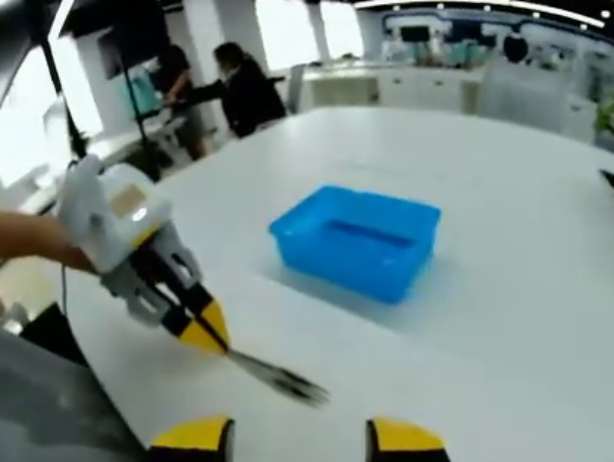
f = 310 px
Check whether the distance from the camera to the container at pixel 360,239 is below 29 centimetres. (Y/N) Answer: N.
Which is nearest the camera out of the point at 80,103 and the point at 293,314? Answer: The point at 293,314.
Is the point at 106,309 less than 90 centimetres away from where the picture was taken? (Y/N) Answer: Y.
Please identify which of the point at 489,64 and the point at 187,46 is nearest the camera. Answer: The point at 489,64.
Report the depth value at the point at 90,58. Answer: 299.3 centimetres.
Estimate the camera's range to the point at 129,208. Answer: 19.1 centimetres.
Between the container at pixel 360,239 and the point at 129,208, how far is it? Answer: 28.3 centimetres.
